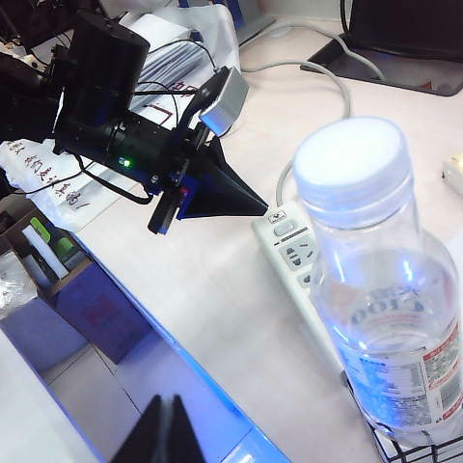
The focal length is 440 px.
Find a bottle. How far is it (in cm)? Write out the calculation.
Position in the image: (385, 290)
Endpoints: (317, 310), (451, 257)
Span in pixels = sqrt((451 - 317)^2 + (310 - 257)^2) = 144 px
Actual span ≈ 6.1 cm
Depth = focal length * actual span / span in pixels = 440 * 6.1 / 144 = 18.6 cm
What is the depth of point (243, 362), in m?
0.41
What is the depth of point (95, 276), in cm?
128.0
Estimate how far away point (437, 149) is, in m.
0.50
